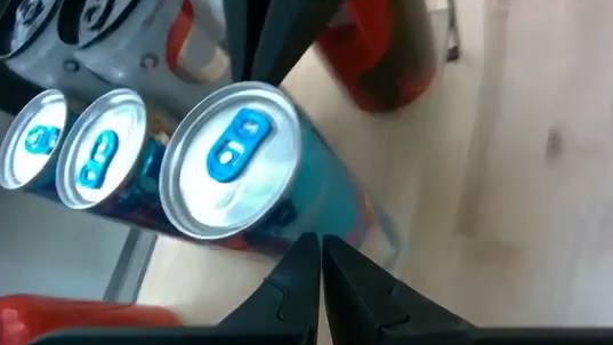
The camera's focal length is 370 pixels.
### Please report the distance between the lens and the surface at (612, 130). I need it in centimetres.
about 23.1cm

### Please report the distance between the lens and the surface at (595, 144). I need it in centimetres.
about 23.1cm

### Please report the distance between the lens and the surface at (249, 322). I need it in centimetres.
about 5.7cm

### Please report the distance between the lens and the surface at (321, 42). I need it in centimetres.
about 18.8cm

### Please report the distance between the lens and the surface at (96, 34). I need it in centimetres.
about 13.7cm

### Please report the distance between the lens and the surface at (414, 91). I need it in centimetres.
about 23.1cm

